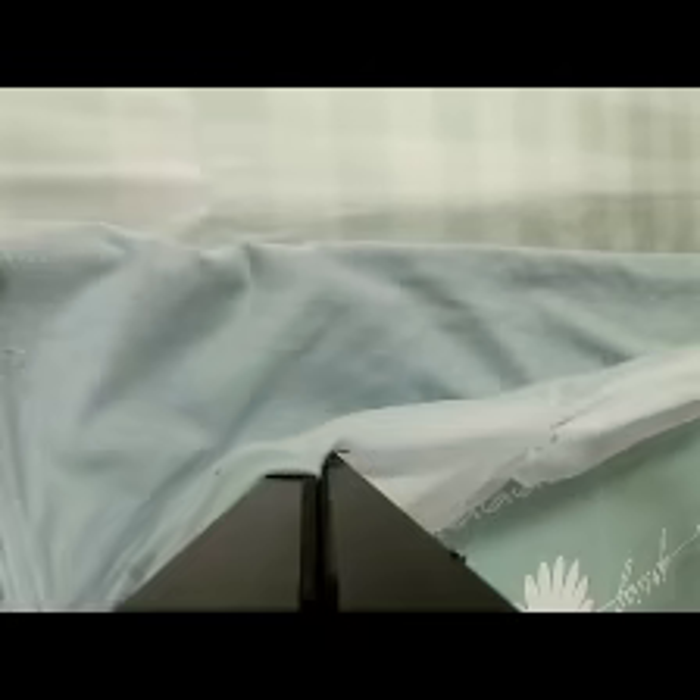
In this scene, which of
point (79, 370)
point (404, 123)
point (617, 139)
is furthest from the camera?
point (617, 139)

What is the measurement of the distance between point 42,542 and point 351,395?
170 mm

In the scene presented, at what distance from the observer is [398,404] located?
410 millimetres

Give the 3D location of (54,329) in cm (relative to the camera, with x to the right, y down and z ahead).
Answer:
(-10.0, -1.2, 27.8)

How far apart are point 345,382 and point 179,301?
107 millimetres

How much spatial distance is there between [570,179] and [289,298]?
264 mm

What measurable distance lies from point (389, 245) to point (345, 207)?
0.116ft

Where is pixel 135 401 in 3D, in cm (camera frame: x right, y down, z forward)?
(-7.6, 1.6, 30.1)

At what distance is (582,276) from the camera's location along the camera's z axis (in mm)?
526

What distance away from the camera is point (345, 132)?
0.371 meters

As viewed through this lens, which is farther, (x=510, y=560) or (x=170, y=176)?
(x=510, y=560)

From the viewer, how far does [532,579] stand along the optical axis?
0.484m

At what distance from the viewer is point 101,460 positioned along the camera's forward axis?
0.289 meters

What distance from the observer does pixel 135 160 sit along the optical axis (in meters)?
0.294

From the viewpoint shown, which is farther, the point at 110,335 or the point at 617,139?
the point at 617,139

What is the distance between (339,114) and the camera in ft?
1.208

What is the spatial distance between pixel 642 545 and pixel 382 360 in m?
0.322

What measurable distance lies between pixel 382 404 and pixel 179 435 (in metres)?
0.127

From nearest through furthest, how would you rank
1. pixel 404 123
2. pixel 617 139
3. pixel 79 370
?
pixel 79 370 < pixel 404 123 < pixel 617 139

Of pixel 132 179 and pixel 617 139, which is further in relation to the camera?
pixel 617 139

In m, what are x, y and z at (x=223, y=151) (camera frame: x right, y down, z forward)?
(-0.044, -0.090, 0.322)

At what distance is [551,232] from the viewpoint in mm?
498

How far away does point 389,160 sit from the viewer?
1.286 feet
